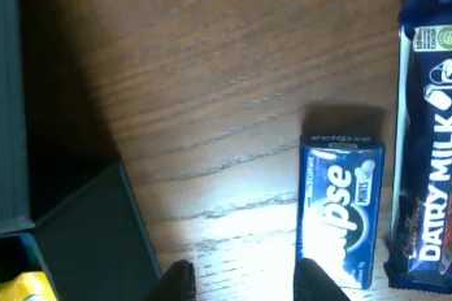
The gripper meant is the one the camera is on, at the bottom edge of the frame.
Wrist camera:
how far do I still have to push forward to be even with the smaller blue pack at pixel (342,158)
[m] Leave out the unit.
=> 0.100
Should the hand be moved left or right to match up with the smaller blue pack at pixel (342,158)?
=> right
